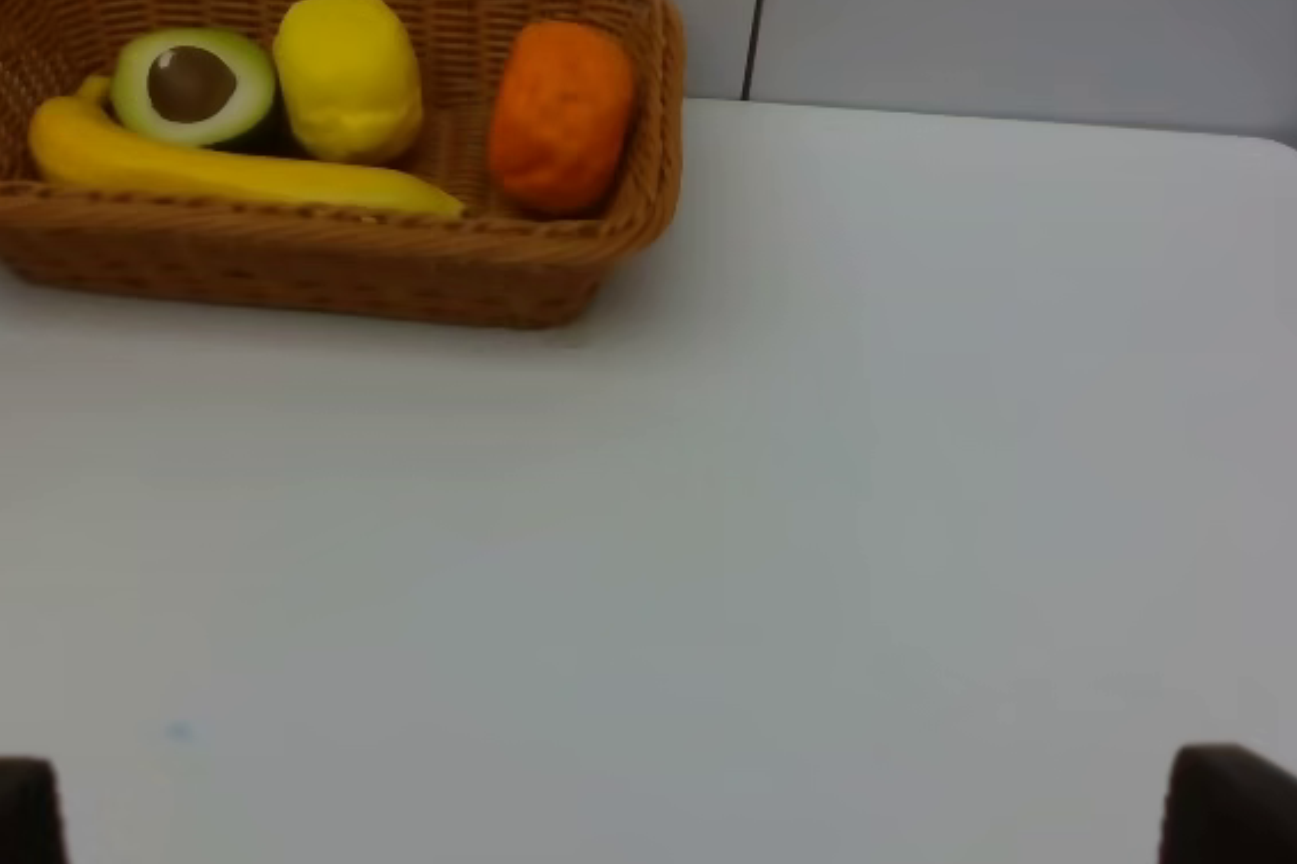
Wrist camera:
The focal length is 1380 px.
<question>i need the depth for the lemon</question>
<answer>551 mm</answer>
<question>What's the minimum gripper opening that fits around the halved avocado?</question>
<answer>68 mm</answer>
<question>How far back from the lens is the halved avocado?</question>
<answer>558 mm</answer>
